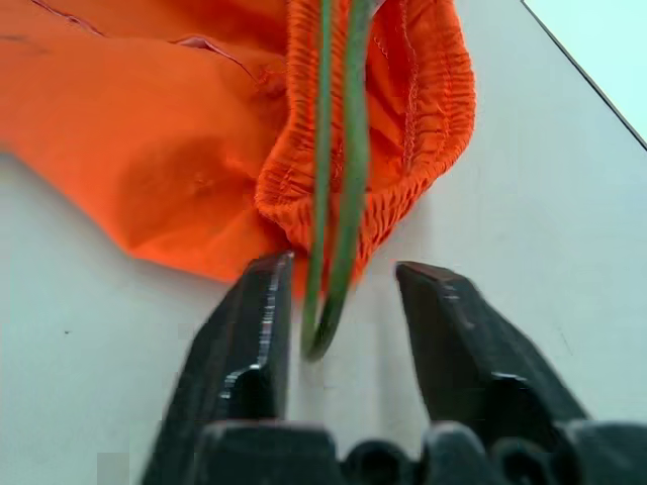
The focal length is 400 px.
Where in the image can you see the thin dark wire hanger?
(353, 187)

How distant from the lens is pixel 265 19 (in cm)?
15.5

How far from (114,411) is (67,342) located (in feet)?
0.075

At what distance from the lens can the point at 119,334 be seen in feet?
0.358

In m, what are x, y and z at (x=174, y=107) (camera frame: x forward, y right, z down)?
(0.110, -0.040, -0.037)

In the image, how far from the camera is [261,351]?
0.063 meters

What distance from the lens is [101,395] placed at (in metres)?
0.100

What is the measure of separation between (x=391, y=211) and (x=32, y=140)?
0.325 feet

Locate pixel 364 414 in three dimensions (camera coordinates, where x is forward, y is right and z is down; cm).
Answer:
(11.0, 1.3, 4.8)

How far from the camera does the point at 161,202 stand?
4.14 inches

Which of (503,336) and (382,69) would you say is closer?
(503,336)

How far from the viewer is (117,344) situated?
108 millimetres

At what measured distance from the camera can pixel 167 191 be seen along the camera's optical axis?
10.6 centimetres

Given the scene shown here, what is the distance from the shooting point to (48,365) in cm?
10.0

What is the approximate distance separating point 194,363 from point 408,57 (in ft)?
0.394

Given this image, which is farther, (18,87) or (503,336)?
(18,87)

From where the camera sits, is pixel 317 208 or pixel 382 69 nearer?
pixel 317 208

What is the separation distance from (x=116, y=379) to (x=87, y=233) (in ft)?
0.149
